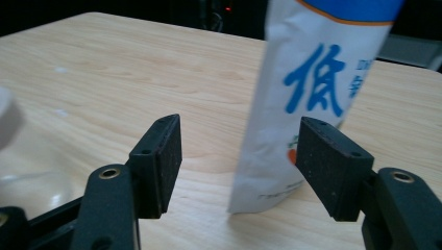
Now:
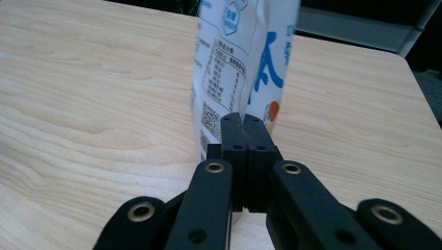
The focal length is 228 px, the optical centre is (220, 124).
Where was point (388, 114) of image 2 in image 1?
[433, 130]
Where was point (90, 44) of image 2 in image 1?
[137, 60]
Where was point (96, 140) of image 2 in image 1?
hidden
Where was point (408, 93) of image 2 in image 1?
out of view
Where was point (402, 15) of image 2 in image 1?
[431, 29]
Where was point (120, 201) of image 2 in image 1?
[185, 205]
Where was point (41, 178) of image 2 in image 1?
hidden
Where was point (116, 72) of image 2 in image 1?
[164, 86]
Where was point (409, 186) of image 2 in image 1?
out of view
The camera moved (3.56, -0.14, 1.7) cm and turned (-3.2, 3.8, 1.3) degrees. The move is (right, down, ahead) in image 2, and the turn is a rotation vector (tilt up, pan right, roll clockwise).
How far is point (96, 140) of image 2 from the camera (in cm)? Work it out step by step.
Match in image 1: hidden, so can't triangulate
Depth by eye ≈ 21.2 cm
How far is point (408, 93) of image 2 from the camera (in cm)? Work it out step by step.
Match in image 1: out of view, so can't triangulate
Depth by eye ≈ 29.2 cm
